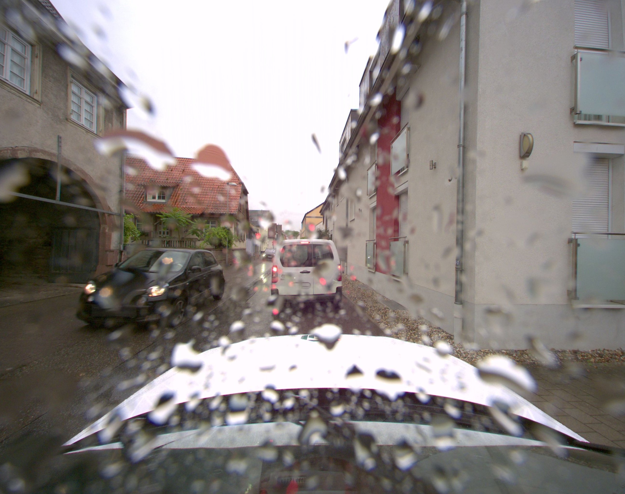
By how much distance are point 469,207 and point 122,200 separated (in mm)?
11200

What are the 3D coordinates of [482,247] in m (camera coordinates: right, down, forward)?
(2.62, 0.03, 3.71)

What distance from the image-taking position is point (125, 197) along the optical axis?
29.9 ft

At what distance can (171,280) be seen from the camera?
482 centimetres

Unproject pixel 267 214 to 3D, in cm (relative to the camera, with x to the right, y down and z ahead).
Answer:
(-1221, -765, 5808)

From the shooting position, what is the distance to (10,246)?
806 cm

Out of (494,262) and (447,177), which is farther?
(447,177)

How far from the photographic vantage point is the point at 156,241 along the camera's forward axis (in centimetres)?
1829

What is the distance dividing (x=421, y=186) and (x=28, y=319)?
8583 millimetres

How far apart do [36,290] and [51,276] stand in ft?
4.14

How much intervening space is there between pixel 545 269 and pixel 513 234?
760 mm

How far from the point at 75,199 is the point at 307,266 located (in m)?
8.88

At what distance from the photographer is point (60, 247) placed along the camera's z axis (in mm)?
8079

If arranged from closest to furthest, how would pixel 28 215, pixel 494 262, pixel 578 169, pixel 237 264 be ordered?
pixel 494 262 → pixel 578 169 → pixel 28 215 → pixel 237 264

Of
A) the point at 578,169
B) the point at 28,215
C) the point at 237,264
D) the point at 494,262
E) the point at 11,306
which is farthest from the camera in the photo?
the point at 237,264

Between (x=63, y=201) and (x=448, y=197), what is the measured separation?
11.9m

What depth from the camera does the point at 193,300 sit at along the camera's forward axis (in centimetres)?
500

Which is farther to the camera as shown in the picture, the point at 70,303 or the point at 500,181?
the point at 70,303

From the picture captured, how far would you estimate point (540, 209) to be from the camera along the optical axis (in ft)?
12.3

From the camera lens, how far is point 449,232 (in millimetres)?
4276

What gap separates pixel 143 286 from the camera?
454 centimetres

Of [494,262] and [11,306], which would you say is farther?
[11,306]

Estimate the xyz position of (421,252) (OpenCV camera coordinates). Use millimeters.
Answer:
(2359, 154, 5275)
